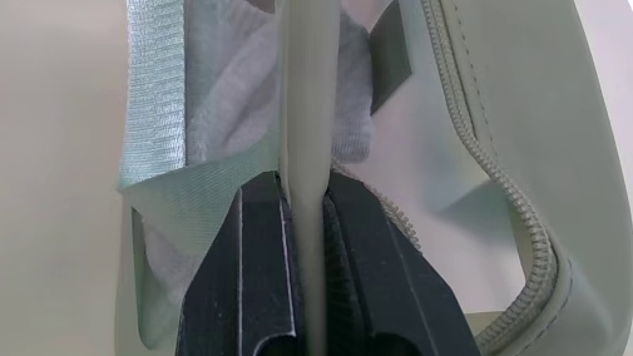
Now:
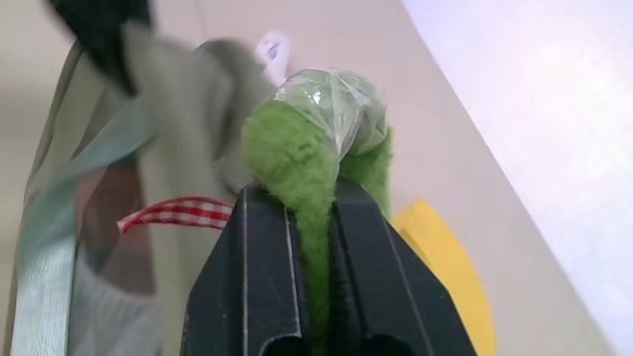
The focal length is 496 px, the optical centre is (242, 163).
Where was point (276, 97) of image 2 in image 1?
moved
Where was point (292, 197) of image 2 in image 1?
moved
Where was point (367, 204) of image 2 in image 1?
on the gripper
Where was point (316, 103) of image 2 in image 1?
moved
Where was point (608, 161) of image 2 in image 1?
out of view
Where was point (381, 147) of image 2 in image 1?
moved
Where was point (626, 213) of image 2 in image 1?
out of view
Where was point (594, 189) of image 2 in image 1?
out of view
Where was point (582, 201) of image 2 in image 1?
out of view
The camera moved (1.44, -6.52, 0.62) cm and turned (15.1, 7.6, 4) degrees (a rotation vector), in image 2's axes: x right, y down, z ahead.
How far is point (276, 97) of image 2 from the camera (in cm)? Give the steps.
Same point in image 1: it moved, so can't triangulate
Estimated depth: about 8.6 cm
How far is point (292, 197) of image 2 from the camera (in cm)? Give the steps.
Same point in image 1: it moved, so can't triangulate
Estimated depth: about 7.3 cm
